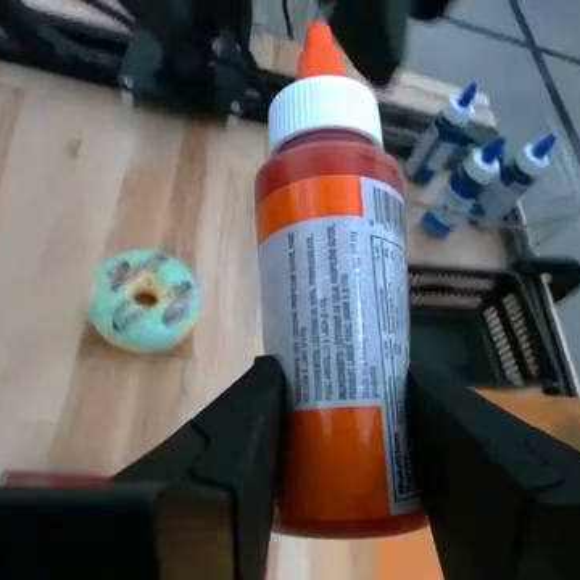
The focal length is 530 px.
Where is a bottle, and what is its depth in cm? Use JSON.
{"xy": [329, 179], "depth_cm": 10.4}
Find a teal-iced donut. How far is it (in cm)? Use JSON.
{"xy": [145, 303], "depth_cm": 38.5}
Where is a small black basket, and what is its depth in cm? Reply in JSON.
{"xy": [479, 340], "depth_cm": 49.2}
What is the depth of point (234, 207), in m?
0.493
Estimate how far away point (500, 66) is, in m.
2.754
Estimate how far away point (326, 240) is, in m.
0.101
